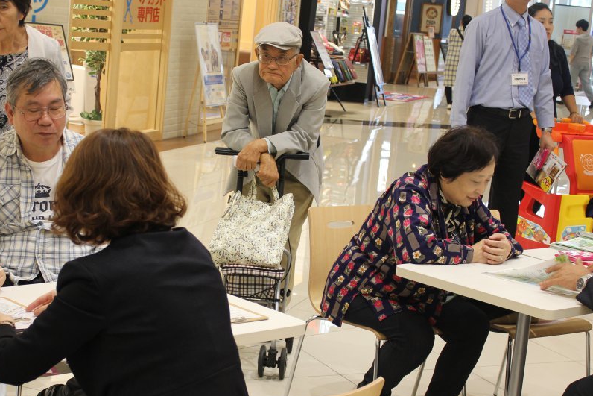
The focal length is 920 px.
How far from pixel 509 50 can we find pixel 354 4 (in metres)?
11.4

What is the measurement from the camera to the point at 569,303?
3062 mm

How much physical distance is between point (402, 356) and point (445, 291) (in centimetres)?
38

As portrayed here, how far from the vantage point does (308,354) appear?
4.57m

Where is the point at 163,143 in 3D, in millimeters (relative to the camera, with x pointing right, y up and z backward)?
(-1490, 609, -10232)

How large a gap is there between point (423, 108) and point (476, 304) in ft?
42.4

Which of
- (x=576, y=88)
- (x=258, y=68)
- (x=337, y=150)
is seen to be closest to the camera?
(x=258, y=68)

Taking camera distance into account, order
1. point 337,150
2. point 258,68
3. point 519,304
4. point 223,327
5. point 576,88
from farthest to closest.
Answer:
point 576,88, point 337,150, point 258,68, point 519,304, point 223,327

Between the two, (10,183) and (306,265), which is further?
(306,265)

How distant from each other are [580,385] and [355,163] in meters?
7.23

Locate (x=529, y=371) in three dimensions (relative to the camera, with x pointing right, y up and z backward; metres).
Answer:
(1.17, -0.87, -4.66)

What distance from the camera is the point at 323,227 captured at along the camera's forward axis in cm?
399

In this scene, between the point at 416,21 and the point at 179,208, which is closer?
the point at 179,208

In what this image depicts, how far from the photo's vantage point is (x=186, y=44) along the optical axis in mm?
10589

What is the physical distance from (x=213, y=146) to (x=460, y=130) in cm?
707

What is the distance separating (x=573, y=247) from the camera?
385 cm

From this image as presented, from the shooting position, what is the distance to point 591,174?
20.8 feet

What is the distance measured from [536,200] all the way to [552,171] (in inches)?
13.4

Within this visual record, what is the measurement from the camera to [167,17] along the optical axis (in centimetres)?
1008

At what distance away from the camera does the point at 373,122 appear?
13.9m

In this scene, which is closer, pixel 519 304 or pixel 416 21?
pixel 519 304

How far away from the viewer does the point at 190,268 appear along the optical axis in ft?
6.46

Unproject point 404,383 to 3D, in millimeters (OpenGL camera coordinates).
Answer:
(508, -878, -4360)
